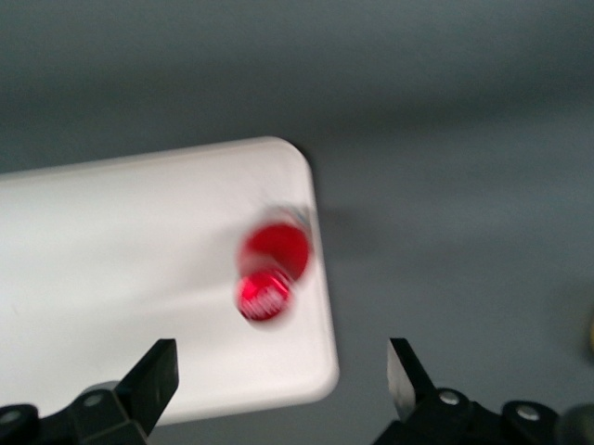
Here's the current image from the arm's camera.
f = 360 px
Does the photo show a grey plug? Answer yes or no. No.
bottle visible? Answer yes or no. Yes.
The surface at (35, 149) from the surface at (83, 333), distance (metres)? 0.180
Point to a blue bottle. Can't see any blue bottle.
